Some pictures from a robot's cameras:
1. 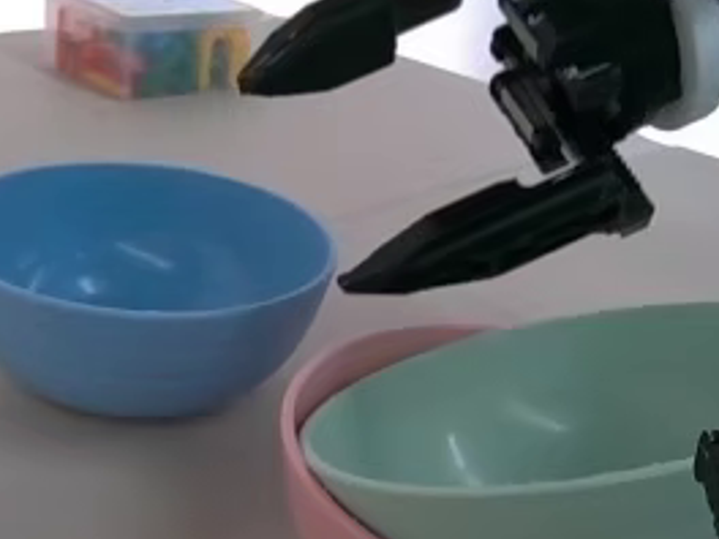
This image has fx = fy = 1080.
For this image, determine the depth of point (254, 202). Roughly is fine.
~41 cm.

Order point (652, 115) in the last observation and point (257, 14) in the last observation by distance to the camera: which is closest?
Point (652, 115) in the last observation.

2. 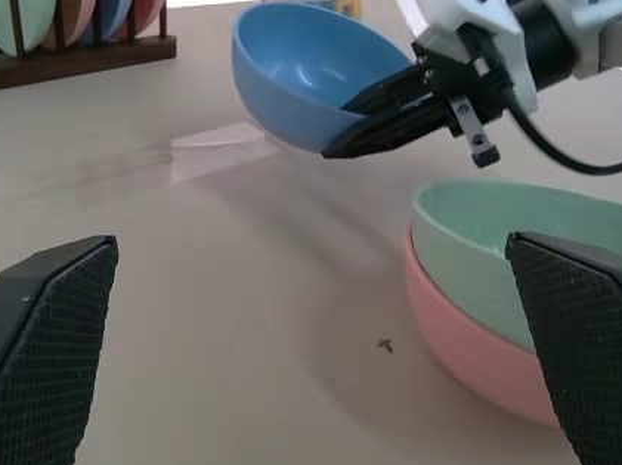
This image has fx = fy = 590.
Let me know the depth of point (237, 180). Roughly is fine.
~40 cm.

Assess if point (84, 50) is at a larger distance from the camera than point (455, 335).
Yes.

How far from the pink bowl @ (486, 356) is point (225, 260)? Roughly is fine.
~15 cm.

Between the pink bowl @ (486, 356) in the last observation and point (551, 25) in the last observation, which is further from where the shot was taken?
Point (551, 25) in the last observation.

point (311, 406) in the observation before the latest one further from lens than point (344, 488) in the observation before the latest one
Yes.

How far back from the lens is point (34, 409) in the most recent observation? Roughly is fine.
~7 cm.

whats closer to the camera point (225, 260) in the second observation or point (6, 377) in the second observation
Point (6, 377) in the second observation.

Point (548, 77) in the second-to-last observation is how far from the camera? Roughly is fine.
~32 cm.

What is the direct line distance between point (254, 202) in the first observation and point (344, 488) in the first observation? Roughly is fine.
~20 cm.

